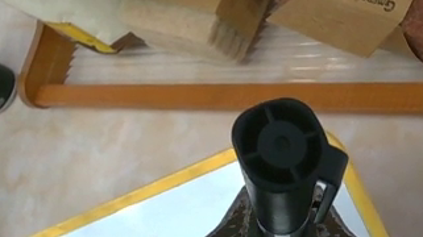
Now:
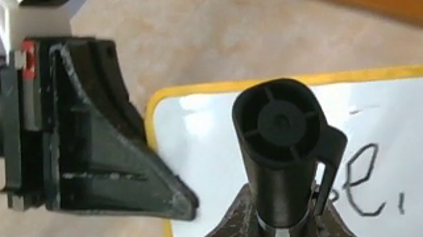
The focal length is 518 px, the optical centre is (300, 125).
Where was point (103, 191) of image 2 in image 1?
out of view
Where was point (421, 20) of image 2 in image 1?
[160, 106]
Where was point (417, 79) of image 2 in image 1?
[67, 234]
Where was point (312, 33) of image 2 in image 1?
[83, 143]
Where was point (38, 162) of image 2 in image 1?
out of view
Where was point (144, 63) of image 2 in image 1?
out of view
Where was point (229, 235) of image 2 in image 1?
on the gripper
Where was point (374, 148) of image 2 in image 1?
out of view
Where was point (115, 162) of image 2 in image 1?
out of view
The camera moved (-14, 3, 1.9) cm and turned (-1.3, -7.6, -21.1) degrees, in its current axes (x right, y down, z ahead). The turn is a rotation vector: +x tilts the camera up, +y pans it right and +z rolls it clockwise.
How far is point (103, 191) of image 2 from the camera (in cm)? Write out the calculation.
Match in image 1: out of view, so can't triangulate
Depth by eye ≈ 30.3 cm
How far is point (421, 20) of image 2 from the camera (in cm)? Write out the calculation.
Match in image 1: (160, 106)
Lens distortion: small
Without the rotation = (160, 106) rotated by (1.3, 7.6, 21.1) degrees = (248, 59)
Disparity in x = 248 − 421 = -173 px
Pixels from centre = 248 − 300 = -52 px
Depth = (focal length × move right − pixels from centre × move ahead) ÷ disparity = (518 × (-14) − (-52) × 1.9) ÷ (-173) = (-7252 − (-98.8)) ÷ (-173) = -7153.2 ÷ (-173) = 41.3 cm
